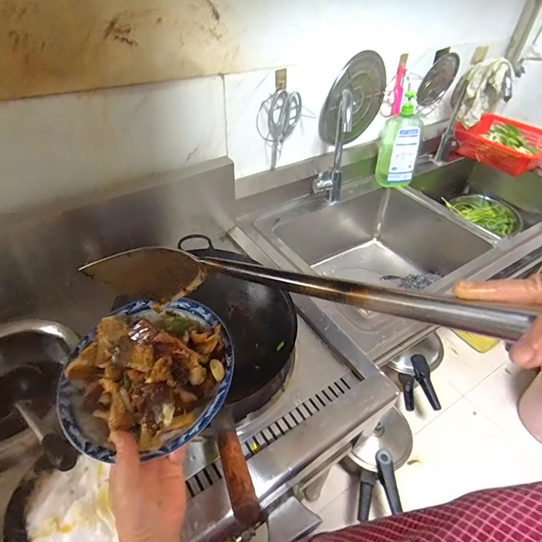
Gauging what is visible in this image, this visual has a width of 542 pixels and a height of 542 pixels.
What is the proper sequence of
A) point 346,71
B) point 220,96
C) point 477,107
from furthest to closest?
point 477,107 → point 346,71 → point 220,96

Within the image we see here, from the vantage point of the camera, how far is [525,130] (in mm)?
1314

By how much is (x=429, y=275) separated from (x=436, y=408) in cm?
51.9

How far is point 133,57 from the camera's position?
2.401ft

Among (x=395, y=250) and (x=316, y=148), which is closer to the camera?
(x=316, y=148)

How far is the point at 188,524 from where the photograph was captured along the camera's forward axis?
1.688 feet

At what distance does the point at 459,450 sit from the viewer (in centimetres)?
129.7

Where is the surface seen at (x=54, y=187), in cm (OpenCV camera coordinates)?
(-46.7, -18.1, 78.1)

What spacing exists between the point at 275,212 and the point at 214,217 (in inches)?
7.78

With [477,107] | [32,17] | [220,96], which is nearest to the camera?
[32,17]

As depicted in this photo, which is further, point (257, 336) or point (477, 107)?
point (477, 107)

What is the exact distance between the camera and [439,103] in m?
1.308

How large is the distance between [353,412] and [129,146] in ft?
2.386

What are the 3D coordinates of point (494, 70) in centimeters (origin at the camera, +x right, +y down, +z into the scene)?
(66.3, -59.6, 107.5)

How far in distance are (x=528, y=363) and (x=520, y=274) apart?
1548 millimetres

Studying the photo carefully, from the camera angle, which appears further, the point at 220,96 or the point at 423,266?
the point at 423,266

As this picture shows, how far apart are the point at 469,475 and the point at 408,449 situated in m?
0.249

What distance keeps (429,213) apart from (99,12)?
39.66 inches

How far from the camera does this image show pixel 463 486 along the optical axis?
127.3 cm

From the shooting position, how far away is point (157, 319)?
512 mm

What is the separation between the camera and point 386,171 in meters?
1.211

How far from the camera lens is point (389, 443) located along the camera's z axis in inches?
48.41

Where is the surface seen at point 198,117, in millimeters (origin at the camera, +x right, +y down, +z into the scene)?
(-178, -377, 892)
